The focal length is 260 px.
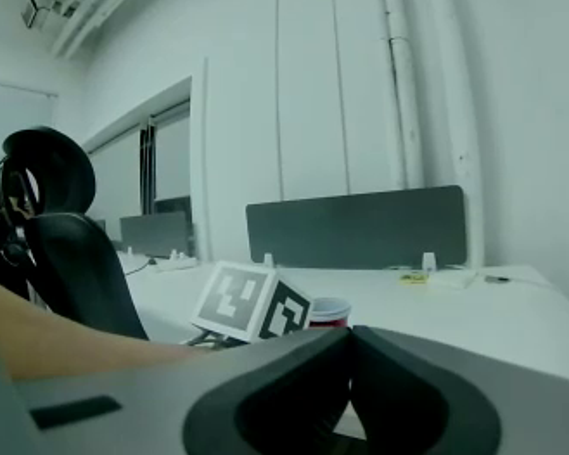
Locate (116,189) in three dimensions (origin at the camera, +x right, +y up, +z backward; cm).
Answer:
(-148.8, 30.0, -222.5)

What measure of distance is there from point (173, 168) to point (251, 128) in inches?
33.41

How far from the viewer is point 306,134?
101.3 cm

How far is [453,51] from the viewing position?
593mm

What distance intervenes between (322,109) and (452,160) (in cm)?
53.6

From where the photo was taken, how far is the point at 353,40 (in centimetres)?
85.3

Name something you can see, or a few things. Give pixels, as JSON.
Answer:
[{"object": "black office chair", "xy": [66, 241]}]

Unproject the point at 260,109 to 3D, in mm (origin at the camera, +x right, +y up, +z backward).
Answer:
(-126, 522, -1128)

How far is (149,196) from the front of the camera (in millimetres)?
1938

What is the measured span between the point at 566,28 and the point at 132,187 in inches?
108.03

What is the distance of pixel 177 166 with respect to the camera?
68.36 inches

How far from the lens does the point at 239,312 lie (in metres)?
0.22

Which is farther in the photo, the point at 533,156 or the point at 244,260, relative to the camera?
the point at 244,260

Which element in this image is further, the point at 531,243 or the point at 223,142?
the point at 223,142

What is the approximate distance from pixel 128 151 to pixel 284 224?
1.79 m

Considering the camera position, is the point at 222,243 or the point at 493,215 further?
the point at 222,243

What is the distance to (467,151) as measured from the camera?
0.61 meters

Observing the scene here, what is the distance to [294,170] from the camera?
106.0 centimetres
